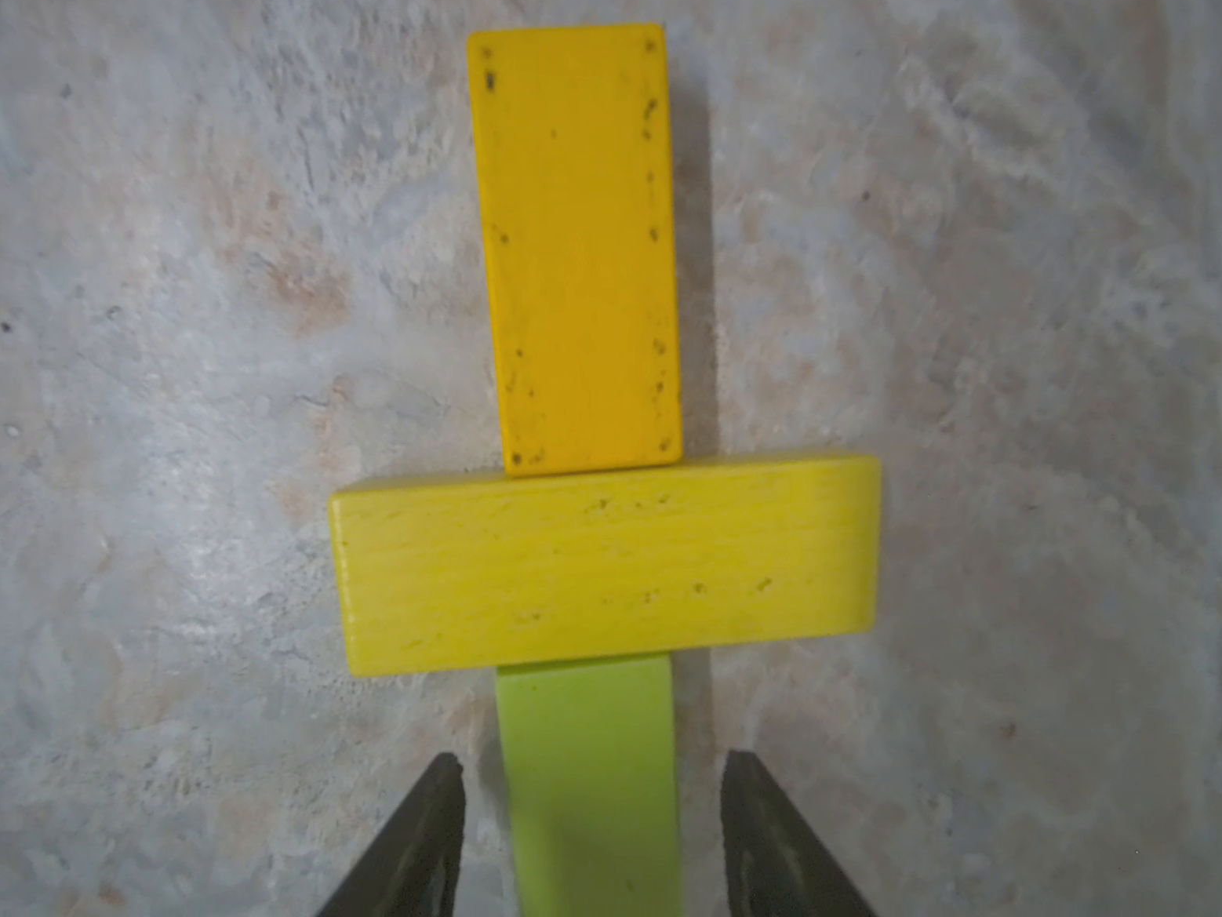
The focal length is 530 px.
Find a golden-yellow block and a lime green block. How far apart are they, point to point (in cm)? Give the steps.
Golden-yellow block: pixel (577, 245), depth ≈ 8.4 cm
Lime green block: pixel (591, 790), depth ≈ 9.5 cm
Offset across the image ≈ 8.7 cm
Depth offset = 9.5 - 8.4 = 1.1 cm
Distance = sqrt(offset across the image^2 + depth offset^2) = sqrt(8.7^2 + 1.1^2) = 8.8 cm
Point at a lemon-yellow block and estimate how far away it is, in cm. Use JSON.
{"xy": [607, 562], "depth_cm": 9.1}
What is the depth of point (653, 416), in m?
0.089
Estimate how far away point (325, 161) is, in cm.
9.2
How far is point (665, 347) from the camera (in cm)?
8.7
